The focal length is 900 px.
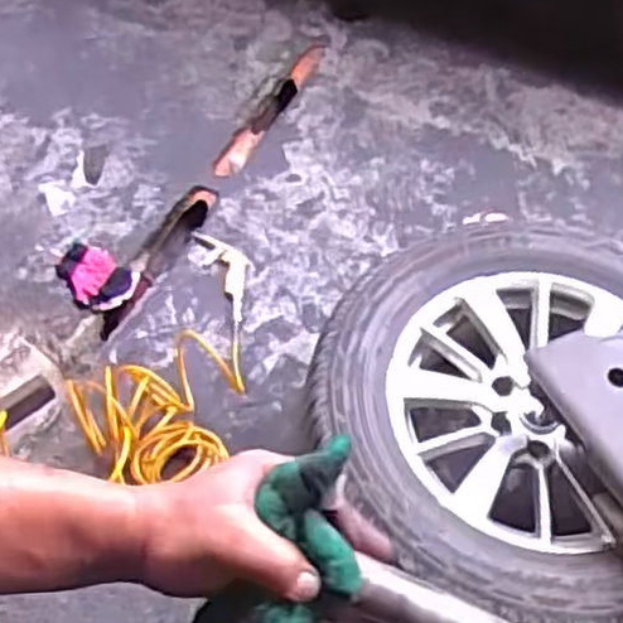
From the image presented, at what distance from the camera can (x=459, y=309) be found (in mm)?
1496

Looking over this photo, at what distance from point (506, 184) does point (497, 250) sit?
0.45 metres

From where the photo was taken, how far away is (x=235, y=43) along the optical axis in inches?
83.45

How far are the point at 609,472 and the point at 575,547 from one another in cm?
12.3

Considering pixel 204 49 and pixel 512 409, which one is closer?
pixel 512 409

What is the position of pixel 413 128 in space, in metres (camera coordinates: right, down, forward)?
(0.224, -0.404, 2.037)

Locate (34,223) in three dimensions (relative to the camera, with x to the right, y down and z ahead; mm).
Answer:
(-562, -177, 1822)

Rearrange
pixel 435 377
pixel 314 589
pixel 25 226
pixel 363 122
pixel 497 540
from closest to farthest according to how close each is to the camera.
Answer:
1. pixel 314 589
2. pixel 497 540
3. pixel 435 377
4. pixel 25 226
5. pixel 363 122

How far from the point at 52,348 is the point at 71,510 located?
1.19 m

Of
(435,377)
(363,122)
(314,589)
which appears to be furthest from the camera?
(363,122)

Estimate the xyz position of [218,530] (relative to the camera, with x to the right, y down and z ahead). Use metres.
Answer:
(-0.047, 0.112, 0.451)

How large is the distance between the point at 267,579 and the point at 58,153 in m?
1.62

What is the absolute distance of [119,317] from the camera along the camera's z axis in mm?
1689

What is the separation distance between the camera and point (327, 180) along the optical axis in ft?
6.34

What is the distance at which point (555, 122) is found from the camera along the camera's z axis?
2.06 meters

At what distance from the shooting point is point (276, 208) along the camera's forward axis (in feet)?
6.18

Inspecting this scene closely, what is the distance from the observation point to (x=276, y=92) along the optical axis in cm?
205.4

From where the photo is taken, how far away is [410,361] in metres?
1.45

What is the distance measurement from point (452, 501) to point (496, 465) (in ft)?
0.31

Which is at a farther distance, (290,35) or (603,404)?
(290,35)

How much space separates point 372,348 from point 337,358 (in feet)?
0.21

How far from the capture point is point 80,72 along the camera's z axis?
2.08 meters

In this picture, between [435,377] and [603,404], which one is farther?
[435,377]
